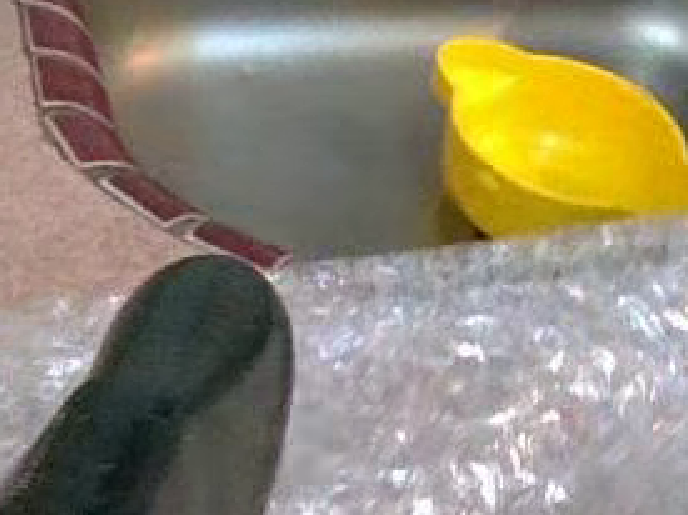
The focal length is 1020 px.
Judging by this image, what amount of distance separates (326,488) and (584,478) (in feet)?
0.117

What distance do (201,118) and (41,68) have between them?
9.96 inches

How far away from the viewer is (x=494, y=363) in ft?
0.486

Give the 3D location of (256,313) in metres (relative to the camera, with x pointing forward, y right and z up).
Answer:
(0.093, -0.008, -0.005)

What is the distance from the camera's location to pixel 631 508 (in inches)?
5.24

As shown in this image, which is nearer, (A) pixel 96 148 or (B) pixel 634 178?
(A) pixel 96 148

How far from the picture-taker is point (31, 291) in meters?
0.177

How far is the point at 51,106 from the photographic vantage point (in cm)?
21.6

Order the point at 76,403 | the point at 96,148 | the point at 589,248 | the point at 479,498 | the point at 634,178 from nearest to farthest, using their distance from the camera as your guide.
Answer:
the point at 76,403 → the point at 479,498 → the point at 589,248 → the point at 96,148 → the point at 634,178

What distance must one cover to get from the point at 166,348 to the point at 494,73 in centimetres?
38.6

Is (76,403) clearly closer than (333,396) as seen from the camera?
Yes

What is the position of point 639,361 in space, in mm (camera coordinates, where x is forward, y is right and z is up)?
(151, 46, -16)

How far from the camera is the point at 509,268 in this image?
0.534 feet

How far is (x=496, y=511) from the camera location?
0.430 ft

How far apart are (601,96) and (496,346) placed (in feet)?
1.097

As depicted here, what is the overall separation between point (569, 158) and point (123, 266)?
1.012 ft

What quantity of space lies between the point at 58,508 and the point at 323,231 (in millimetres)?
376

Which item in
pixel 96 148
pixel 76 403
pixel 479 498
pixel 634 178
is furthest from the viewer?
pixel 634 178

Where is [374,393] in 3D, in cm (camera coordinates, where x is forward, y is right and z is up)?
(14.2, 0.4, -1.9)

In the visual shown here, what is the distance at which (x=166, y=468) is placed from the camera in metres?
0.070

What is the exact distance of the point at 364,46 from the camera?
0.523m

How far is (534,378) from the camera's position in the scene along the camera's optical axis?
14.7 cm
